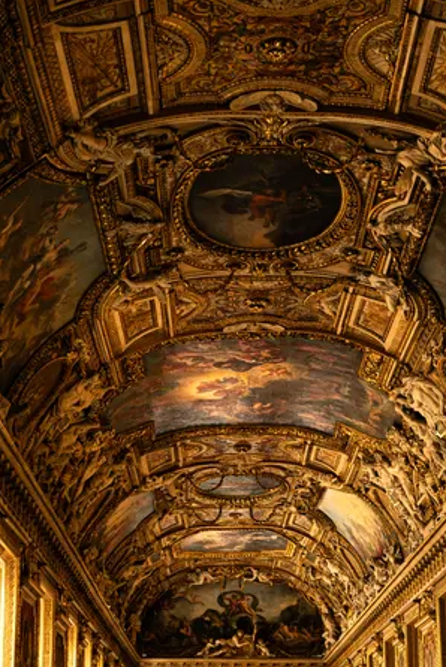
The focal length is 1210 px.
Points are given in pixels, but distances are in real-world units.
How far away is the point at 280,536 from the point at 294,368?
1696 cm

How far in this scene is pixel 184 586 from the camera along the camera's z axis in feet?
161

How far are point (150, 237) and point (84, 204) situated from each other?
1.69 meters

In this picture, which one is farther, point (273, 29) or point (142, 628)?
point (142, 628)

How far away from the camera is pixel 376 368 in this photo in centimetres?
2334

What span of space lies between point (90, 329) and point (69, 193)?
431 centimetres

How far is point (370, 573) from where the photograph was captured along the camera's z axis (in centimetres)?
3579

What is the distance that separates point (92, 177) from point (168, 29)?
116 inches

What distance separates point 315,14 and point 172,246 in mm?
6095

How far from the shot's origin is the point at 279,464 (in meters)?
32.3

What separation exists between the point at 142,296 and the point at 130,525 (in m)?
17.1

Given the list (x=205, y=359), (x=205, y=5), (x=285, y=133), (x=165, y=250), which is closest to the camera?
(x=205, y=5)

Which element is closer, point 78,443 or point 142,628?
point 78,443

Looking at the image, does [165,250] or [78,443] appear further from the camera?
[78,443]

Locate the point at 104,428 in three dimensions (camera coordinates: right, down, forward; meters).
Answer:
(-2.52, 2.02, 25.75)

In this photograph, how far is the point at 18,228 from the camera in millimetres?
16279

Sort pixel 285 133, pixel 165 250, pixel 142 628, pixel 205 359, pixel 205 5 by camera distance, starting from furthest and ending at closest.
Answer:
pixel 142 628 > pixel 205 359 > pixel 165 250 > pixel 285 133 > pixel 205 5

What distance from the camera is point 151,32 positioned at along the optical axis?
45.1 feet

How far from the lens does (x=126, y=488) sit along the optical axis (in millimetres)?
31535

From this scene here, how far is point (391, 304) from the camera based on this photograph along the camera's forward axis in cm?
2040

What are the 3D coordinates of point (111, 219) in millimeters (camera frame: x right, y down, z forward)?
(-1585, -1621, 17537)

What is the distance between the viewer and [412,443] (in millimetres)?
25702

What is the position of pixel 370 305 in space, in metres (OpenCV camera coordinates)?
(2.55, -0.47, 21.05)
